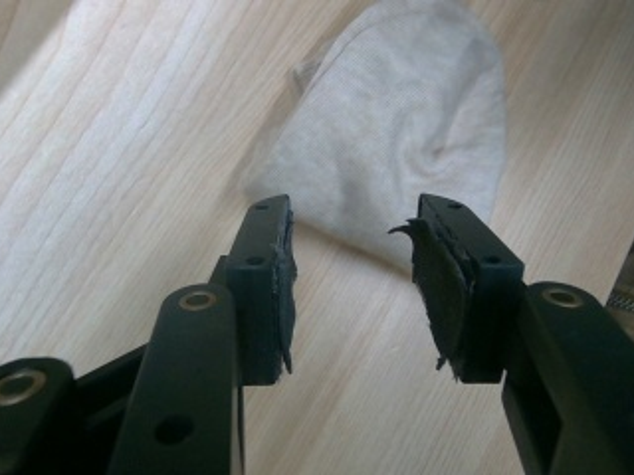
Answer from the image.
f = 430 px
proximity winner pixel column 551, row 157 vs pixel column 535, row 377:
Pixel column 535, row 377.
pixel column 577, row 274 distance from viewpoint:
7.1 in.
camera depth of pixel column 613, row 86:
7.6 in.
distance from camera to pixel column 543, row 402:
2.7 in.
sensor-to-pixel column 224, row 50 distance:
6.4 in.
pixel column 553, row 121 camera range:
7.3 in.
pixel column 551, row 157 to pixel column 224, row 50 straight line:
5.6 in.
